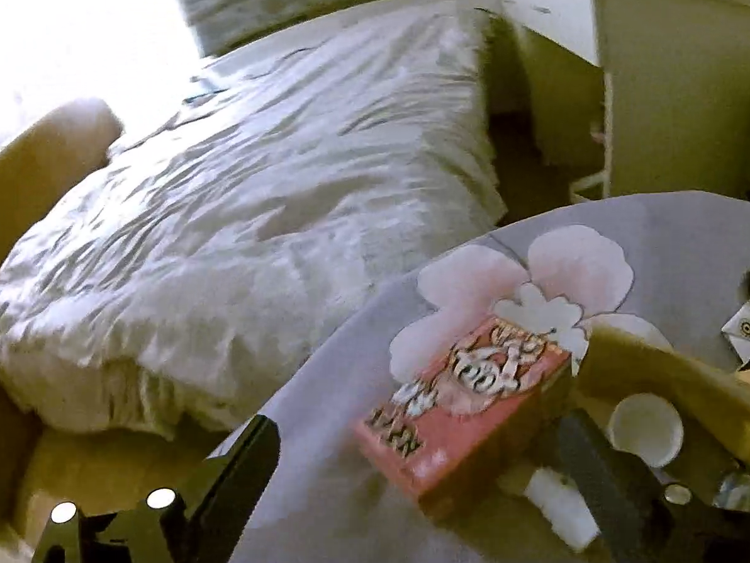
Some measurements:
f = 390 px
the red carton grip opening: 2 in
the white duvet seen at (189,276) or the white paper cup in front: the white paper cup
